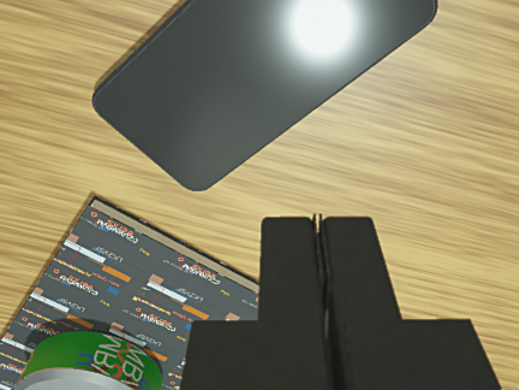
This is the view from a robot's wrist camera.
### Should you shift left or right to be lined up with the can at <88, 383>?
Going by the photo, left.

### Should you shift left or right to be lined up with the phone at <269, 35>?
Going by the photo, left.

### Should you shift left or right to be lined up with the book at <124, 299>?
Going by the photo, left.

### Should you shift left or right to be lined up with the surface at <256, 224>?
Going by the photo, left.

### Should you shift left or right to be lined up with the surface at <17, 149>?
Going by the photo, left.

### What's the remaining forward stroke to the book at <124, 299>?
14.3 cm or so.

